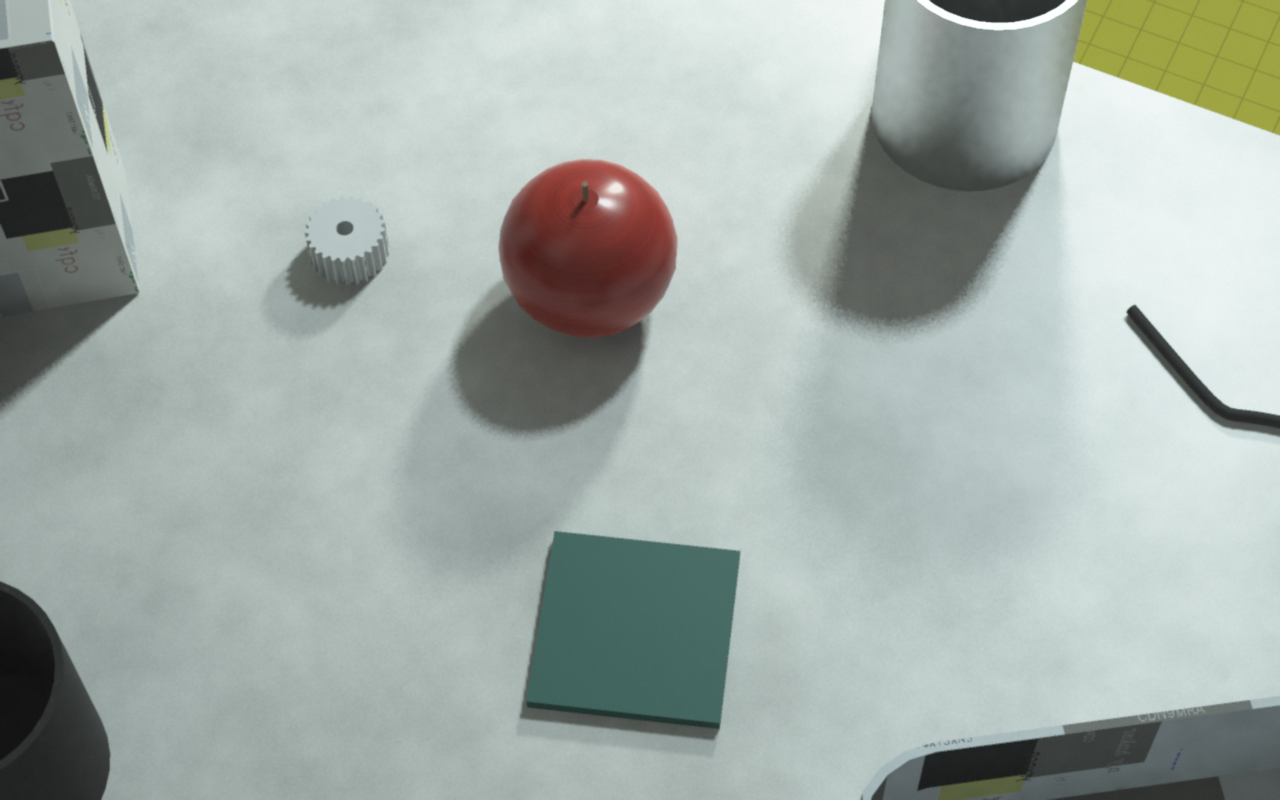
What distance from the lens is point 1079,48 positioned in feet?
6.568

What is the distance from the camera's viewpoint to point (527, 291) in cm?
95.7

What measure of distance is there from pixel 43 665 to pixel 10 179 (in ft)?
0.630

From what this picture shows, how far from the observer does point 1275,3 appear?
2.026 meters

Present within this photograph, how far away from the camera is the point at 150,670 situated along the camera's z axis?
3.007 ft

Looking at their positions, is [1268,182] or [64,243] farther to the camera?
[1268,182]

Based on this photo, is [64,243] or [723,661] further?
[64,243]

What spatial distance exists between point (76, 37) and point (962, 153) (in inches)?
14.66

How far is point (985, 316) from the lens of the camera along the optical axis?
999 mm

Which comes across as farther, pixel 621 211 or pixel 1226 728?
pixel 621 211

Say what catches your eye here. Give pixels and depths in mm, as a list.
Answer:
- gear (347,240): 1001 mm

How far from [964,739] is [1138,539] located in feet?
0.511

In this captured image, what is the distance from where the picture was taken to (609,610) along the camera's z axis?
3.024 feet

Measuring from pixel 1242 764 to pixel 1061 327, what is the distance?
0.685 feet

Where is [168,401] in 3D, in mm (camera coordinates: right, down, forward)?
(-196, 1, 981)

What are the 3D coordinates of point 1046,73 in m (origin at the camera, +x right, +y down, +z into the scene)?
(0.168, -0.135, 0.977)

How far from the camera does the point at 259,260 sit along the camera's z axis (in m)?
1.018

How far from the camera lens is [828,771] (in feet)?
2.925
